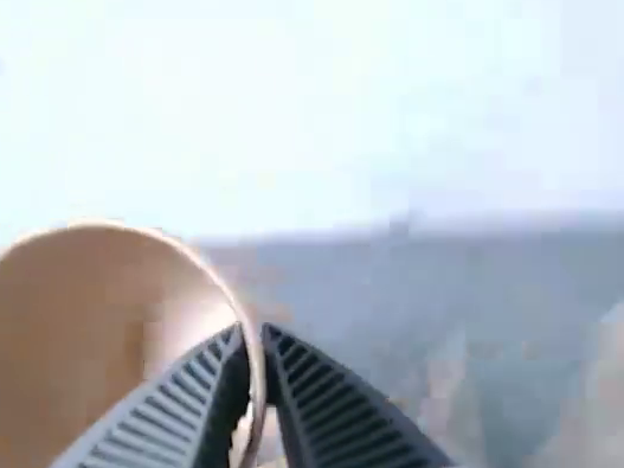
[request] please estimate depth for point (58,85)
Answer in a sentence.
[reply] The camera is separated from point (58,85) by 53.6 centimeters.
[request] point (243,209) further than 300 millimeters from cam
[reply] Yes
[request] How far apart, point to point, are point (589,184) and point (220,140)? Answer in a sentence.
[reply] The real-world distance between point (589,184) and point (220,140) is approximately 37.4 centimeters.
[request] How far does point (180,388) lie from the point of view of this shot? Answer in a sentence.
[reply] Point (180,388) has a depth from the camera of 9.9 centimeters.
